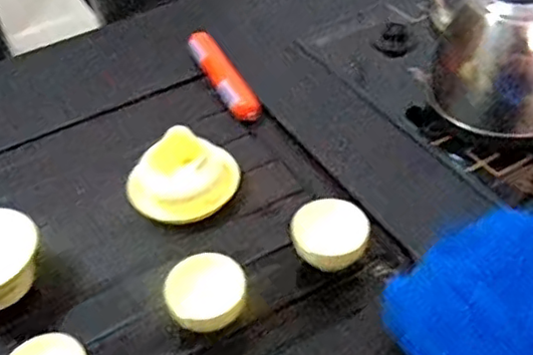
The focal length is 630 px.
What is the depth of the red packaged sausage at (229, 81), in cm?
74.6
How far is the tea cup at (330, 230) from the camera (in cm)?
53.0
